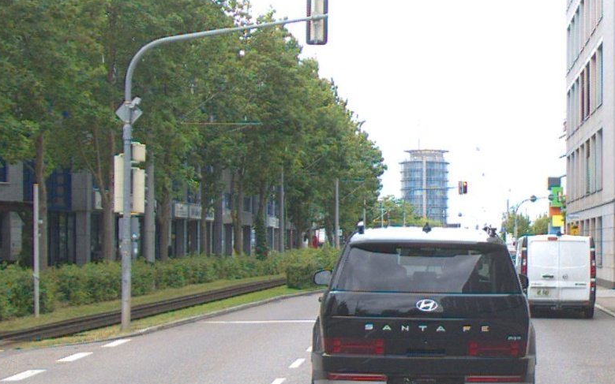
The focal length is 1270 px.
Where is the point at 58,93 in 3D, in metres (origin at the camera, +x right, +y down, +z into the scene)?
(-6.91, -2.62, 37.36)

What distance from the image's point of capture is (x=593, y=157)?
56812mm

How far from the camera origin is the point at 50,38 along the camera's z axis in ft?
113

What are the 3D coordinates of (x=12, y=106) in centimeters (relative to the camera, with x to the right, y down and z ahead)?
(-731, -202, 3335)

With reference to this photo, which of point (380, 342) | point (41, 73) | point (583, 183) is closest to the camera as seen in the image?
point (380, 342)

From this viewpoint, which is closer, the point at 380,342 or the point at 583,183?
the point at 380,342

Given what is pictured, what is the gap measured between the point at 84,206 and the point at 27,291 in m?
22.6

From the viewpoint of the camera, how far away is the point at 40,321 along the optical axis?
3167 cm

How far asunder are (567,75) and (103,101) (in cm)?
3507

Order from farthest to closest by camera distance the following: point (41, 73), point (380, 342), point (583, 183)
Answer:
point (583, 183) → point (41, 73) → point (380, 342)

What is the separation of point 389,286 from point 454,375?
82cm

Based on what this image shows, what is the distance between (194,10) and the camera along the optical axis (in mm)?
44753

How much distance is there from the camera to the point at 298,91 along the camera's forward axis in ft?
230

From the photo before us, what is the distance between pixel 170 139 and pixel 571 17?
28.3 m

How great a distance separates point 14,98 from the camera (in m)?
34.8

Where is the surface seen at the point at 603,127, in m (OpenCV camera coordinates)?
(12.16, -2.57, 51.61)

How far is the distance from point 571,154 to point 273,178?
16.8 m

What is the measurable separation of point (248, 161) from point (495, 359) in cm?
5849

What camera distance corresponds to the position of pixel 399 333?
31.3 feet

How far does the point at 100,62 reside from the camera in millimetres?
47015

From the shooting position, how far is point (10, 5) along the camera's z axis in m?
29.3
